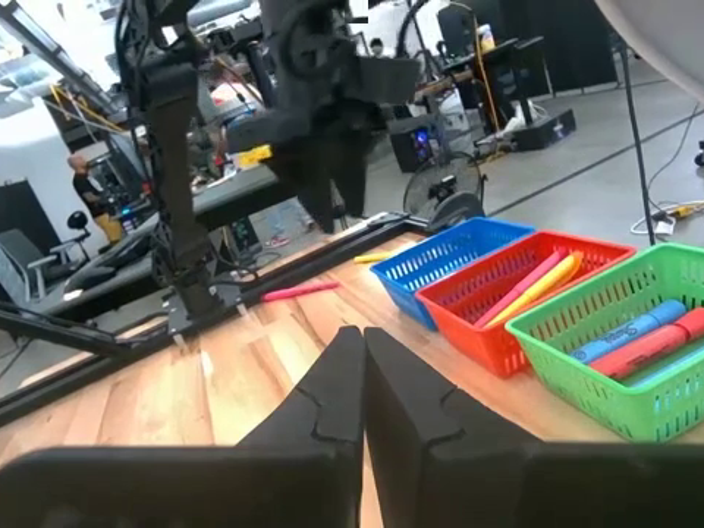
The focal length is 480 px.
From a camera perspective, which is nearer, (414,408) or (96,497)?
(96,497)

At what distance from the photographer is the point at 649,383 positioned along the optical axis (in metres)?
0.262

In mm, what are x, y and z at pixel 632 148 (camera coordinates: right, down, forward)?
(2040, -839, 3597)

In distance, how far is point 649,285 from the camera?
0.387 m

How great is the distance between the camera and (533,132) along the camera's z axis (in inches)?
179.75

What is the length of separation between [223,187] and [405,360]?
117.7cm

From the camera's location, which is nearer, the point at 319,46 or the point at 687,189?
the point at 319,46

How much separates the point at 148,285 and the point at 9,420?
16.28 inches

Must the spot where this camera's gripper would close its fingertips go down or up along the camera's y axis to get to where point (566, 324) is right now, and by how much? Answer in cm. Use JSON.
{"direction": "down", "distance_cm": 2.7}

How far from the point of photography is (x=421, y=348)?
1.555ft

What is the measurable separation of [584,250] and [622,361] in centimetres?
13.0

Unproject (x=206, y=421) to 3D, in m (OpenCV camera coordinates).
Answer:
(-0.154, 0.166, 0.486)

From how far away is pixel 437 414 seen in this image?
0.066 meters

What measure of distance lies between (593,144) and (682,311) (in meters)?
4.234

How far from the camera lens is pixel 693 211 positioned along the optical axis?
7.910ft

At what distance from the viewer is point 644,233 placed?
2.362 m

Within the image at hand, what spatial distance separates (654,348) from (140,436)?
49.0 cm

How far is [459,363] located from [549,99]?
5.965 m

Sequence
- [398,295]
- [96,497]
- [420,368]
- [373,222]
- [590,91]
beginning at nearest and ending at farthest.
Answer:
[96,497] < [420,368] < [398,295] < [373,222] < [590,91]

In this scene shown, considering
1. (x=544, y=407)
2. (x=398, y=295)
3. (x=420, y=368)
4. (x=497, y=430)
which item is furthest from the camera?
(x=398, y=295)

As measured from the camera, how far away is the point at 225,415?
0.482 meters

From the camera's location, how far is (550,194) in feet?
10.974

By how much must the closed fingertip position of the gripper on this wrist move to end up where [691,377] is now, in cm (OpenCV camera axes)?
(18.0, 4.2, 15.7)

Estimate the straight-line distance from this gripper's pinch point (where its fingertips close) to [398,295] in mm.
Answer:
419

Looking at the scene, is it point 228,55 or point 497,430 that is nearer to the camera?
point 497,430

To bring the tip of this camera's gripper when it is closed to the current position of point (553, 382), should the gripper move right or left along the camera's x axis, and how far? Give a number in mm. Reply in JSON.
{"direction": "right", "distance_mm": 136}

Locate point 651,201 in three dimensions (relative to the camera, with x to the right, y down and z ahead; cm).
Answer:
(163.3, -34.0, 269.9)
